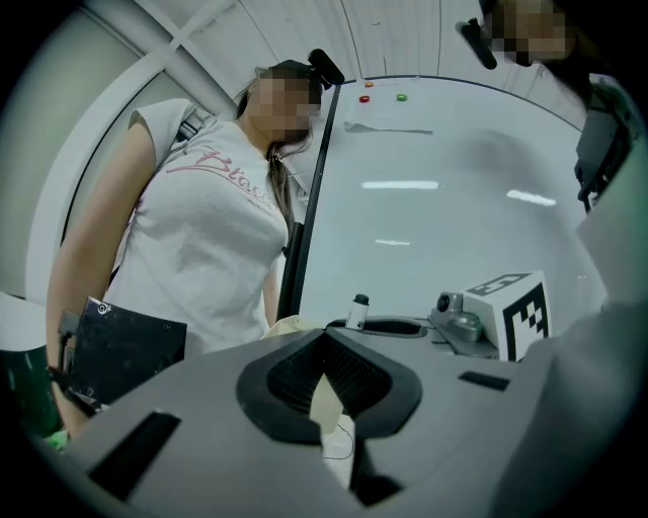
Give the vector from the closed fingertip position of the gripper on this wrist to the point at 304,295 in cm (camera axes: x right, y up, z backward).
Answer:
(-4.7, -2.0, -17.3)

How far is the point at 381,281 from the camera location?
0.247 metres

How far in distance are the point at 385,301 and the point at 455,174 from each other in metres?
0.279

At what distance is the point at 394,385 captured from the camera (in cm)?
4.3

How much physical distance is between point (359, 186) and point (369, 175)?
0.032 m

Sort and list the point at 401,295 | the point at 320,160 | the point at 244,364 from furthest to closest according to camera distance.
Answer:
the point at 320,160 → the point at 401,295 → the point at 244,364

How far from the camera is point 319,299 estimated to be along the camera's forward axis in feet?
0.901

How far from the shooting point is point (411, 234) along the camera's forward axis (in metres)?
0.241

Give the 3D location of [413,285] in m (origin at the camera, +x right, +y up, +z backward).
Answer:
(0.145, -0.047, -0.228)

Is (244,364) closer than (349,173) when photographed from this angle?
Yes

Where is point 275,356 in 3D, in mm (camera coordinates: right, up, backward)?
(-25, -51, -68)

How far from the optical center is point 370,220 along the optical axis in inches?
10.58

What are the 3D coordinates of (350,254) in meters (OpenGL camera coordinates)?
(0.047, 0.006, -0.271)

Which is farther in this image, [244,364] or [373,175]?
[373,175]

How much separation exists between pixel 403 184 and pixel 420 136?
0.475 feet

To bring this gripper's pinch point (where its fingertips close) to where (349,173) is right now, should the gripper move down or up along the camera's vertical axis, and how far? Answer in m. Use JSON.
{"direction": "up", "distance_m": 0.231}

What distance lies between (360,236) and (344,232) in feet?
0.102

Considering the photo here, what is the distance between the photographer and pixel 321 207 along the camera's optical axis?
0.992 ft

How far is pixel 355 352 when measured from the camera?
7.4 centimetres

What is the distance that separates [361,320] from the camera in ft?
0.406

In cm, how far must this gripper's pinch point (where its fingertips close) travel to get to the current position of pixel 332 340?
1.6

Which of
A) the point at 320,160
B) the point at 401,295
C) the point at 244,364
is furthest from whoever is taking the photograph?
the point at 320,160

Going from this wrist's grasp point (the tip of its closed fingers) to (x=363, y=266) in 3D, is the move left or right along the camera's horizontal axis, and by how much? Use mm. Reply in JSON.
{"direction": "right", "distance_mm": 60}

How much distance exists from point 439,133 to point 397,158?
134 mm

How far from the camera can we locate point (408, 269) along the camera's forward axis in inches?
9.24

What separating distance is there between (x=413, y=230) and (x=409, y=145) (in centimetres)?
19.7

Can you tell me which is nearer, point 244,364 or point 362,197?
point 244,364
